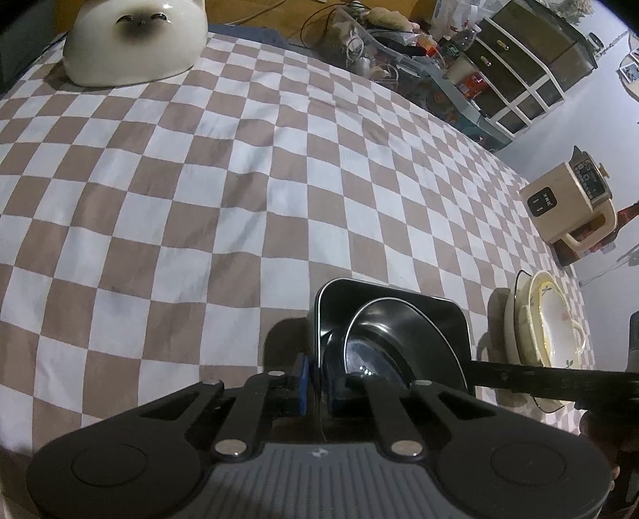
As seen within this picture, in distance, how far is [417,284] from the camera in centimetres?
27.4

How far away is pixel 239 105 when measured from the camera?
10.25 inches

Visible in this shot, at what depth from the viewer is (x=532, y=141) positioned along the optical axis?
0.73 meters

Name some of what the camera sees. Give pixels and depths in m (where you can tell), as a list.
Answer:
- cat-shaped ceramic dish [134,42]
- square steel tray [447,319]: 0.211 m
- brown-and-white checked cloth [224,192]: 0.218 m

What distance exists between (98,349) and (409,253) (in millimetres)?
274

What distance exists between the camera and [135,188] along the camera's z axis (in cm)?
18.5

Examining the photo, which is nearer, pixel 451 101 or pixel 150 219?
pixel 150 219

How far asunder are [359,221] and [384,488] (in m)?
0.25

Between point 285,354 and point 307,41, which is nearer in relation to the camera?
point 285,354

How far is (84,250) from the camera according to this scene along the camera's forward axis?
15.4 cm

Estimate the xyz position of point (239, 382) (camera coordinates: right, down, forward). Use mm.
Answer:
(-49, 56, 175)

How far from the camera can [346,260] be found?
245mm

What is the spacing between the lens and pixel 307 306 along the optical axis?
8.45 inches

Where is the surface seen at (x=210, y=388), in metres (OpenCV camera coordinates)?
(-0.035, 0.031, 0.088)

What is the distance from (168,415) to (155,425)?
0.036 ft

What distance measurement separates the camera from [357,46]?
657 mm

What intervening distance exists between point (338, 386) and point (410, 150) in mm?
371

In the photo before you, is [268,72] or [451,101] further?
[451,101]
